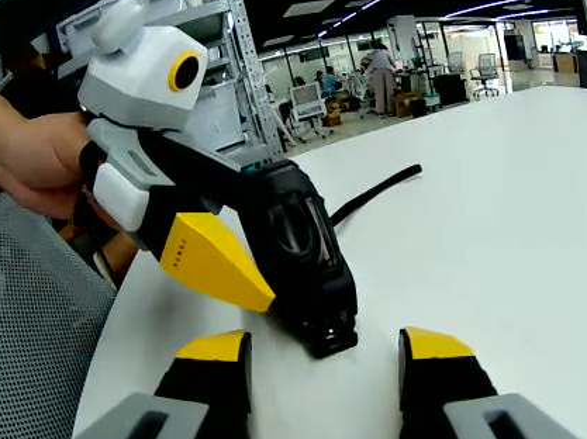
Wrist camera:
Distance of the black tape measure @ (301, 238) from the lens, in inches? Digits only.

5.6

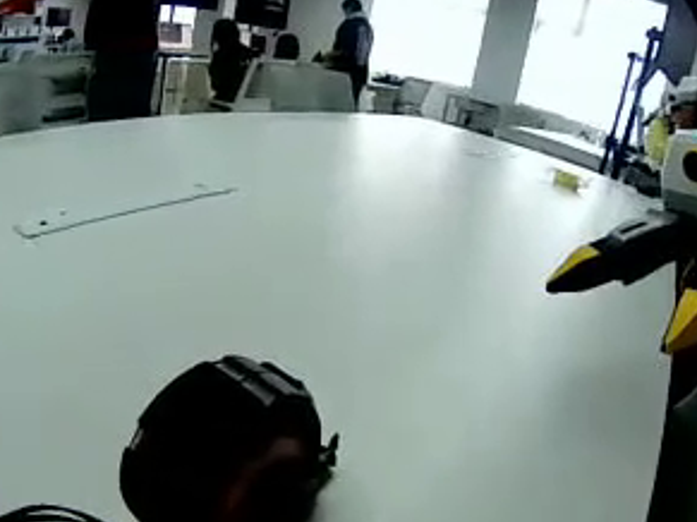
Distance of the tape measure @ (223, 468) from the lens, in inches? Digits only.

6.2

